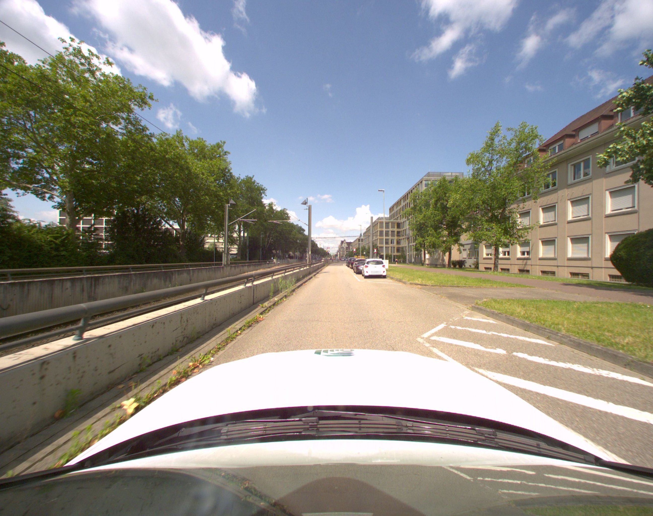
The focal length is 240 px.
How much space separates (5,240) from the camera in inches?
608

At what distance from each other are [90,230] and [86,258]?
2452mm

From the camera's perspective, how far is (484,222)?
2519 centimetres

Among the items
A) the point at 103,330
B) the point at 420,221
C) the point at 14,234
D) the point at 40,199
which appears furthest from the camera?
the point at 420,221

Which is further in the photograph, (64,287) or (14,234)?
(14,234)

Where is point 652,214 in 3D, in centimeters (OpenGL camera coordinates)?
(2329, 301, -1771)

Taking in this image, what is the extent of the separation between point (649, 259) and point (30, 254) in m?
38.8

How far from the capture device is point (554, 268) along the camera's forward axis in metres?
25.5

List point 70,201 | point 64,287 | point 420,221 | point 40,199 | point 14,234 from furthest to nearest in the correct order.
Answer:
point 420,221, point 40,199, point 70,201, point 14,234, point 64,287

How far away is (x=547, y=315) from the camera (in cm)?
563

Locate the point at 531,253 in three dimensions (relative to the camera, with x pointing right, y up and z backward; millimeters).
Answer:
(23338, 378, -28385)

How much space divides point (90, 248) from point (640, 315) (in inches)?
1289

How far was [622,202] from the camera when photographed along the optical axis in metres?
19.7

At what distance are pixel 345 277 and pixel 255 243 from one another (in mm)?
48639

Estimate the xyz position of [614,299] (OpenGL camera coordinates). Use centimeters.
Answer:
(1066, -158, -918)

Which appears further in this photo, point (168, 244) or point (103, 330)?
point (168, 244)

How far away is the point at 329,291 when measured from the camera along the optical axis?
11.4 m

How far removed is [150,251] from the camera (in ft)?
93.1

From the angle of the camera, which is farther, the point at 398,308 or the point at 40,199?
the point at 40,199

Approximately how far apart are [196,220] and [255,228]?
27440 millimetres

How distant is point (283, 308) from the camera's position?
759 cm

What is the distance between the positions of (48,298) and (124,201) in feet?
58.3

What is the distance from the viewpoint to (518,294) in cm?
1025
